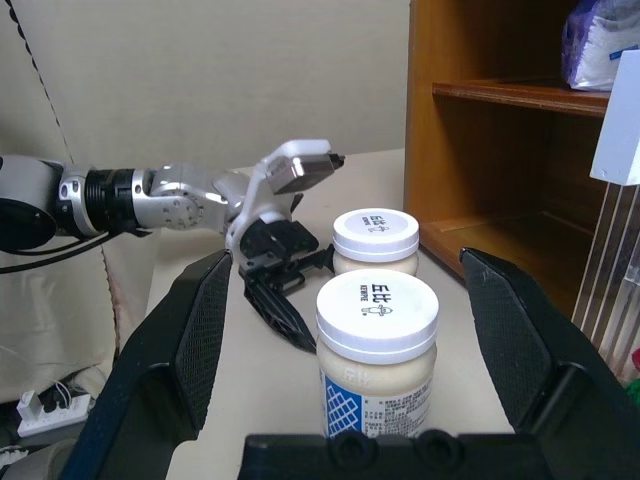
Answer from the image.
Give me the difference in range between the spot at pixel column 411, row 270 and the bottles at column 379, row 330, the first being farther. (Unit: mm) 91 millimetres
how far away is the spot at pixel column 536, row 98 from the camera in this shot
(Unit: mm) 253 millimetres
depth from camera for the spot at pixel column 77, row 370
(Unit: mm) 1185 millimetres
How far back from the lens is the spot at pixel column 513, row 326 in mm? 80 millimetres
